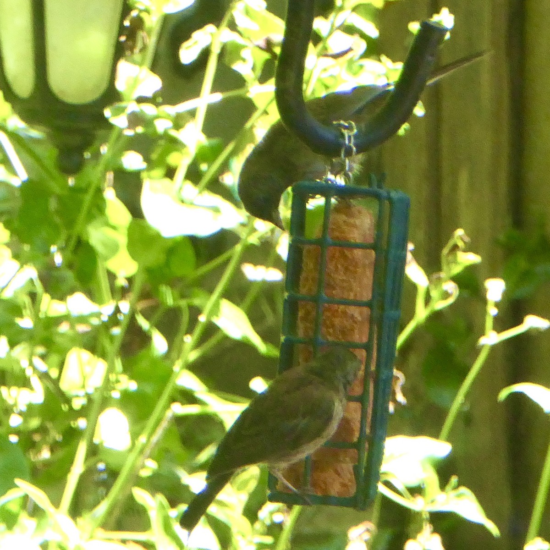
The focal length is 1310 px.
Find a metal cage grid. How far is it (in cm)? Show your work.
Pixel: (378, 322)
Opposite edges: (349, 505), (352, 186)
Span in the image = √((352 − 349)² + (505 − 186)²) = 319 px
True span ≈ 16.4 cm
Depth = focal length × true span / span in the image = 1310 × 16.4 / 319 = 67.3 cm
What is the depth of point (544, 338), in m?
0.949
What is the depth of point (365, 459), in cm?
67.8
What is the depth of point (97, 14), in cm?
82.6
